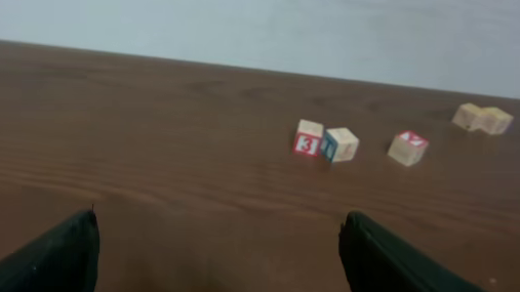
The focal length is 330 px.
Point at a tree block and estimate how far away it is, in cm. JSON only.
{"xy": [408, 147], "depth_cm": 40.4}
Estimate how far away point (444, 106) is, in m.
0.574
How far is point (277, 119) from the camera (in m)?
0.475
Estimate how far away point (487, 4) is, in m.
0.553
